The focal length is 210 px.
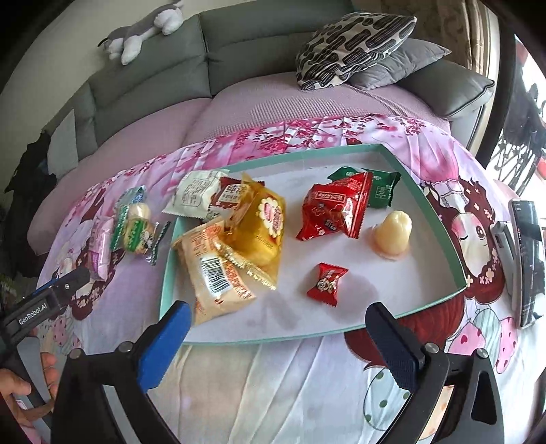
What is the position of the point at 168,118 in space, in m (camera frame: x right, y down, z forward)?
(-0.427, -0.485, 0.642)

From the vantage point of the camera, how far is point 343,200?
0.180 m

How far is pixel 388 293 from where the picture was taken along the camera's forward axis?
0.570 feet

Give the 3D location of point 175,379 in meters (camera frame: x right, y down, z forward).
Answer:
(-0.101, 0.139, 0.159)

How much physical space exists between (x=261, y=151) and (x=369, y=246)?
0.233 m

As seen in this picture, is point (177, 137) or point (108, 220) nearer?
point (108, 220)

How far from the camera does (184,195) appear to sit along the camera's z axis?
9.40 inches

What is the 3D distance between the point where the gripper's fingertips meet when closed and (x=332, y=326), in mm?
74

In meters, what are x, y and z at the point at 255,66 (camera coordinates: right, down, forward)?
(-0.095, -0.766, 0.681)

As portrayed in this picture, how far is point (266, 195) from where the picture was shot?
0.662ft

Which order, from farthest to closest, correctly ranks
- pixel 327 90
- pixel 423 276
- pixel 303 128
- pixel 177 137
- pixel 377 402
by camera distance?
pixel 177 137 > pixel 327 90 > pixel 303 128 > pixel 423 276 > pixel 377 402

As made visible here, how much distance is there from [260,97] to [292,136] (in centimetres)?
27.1

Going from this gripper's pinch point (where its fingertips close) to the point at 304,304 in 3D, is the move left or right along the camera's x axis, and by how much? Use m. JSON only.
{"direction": "right", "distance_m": 0.024}

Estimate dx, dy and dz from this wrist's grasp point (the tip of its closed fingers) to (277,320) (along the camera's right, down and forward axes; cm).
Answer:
(-0.1, 3.6, 5.2)

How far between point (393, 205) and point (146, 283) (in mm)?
326

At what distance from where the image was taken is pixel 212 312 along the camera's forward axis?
0.583 feet

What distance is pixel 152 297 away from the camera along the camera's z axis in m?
0.217

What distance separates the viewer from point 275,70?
694 millimetres

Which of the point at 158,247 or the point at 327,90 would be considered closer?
the point at 158,247

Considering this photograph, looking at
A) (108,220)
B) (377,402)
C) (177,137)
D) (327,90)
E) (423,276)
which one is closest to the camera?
(377,402)

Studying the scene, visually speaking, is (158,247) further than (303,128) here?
No

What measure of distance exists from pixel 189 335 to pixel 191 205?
14.9 cm

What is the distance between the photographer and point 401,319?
15.8 centimetres

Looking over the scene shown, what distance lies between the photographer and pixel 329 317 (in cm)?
17.4

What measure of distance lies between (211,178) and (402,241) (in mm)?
238

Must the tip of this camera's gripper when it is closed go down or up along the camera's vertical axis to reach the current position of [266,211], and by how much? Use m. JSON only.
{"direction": "up", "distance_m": 0.063}

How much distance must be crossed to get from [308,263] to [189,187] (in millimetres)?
172
